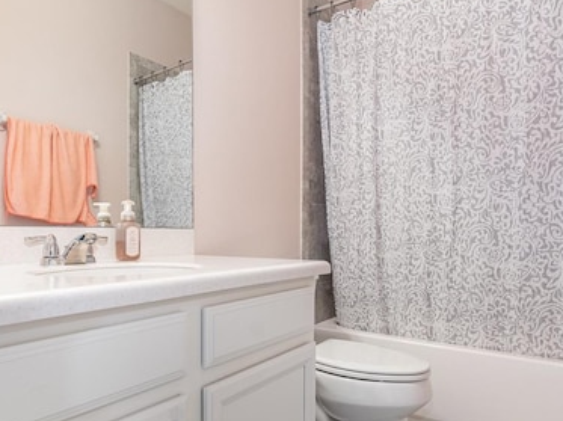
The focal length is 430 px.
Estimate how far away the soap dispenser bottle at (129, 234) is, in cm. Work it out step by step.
Edge pixels: (128, 199), (127, 261)
True size ≈ 19.2 cm
Apparent size = sqrt((128 - 127)^2 + (261 - 199)^2) = 62 px
Distance = focal length * true size / apparent size = 430 * 19.2 / 62 = 133.2 cm
